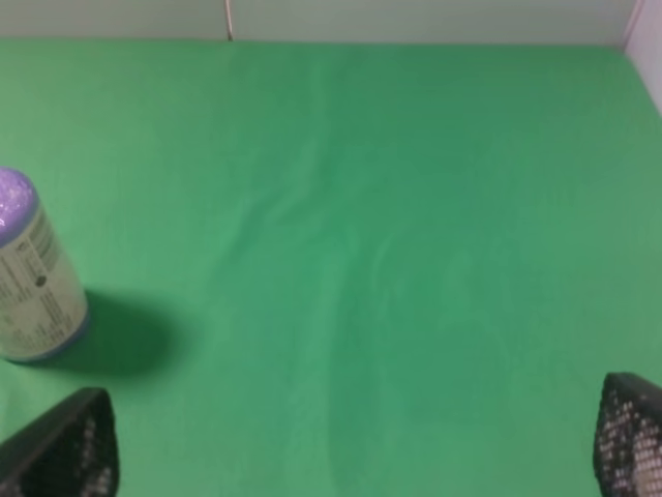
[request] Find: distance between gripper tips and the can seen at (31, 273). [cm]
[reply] 28.1 centimetres.
